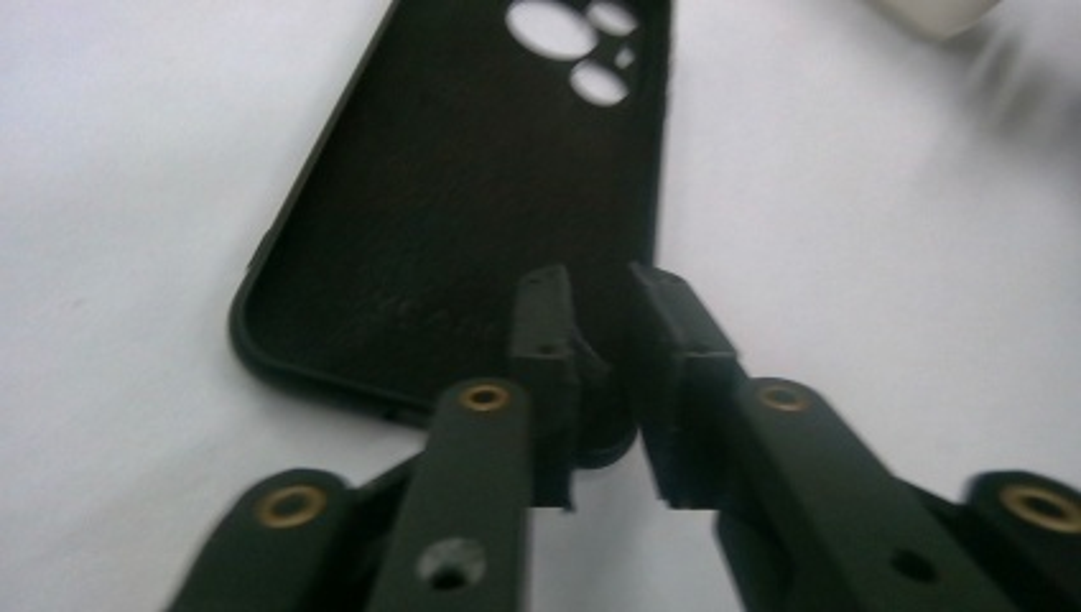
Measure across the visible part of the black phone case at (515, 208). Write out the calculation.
Real span: about 8.6 cm
Edges: (295, 190), (653, 220)
Span in pixels = sqrt((653 - 295)^2 + (220 - 190)^2) = 359 px
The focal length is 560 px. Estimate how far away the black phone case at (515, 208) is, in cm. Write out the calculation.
Depth = focal length * real span / span in pixels = 560 * 8.6 / 359 = 13.4 cm
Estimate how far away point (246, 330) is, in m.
0.100
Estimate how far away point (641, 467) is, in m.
0.106
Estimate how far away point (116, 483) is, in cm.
8.6
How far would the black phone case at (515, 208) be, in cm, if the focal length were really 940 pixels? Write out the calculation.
Depth = focal length * real span / span in pixels = 940 * 8.6 / 359 = 22.5 cm
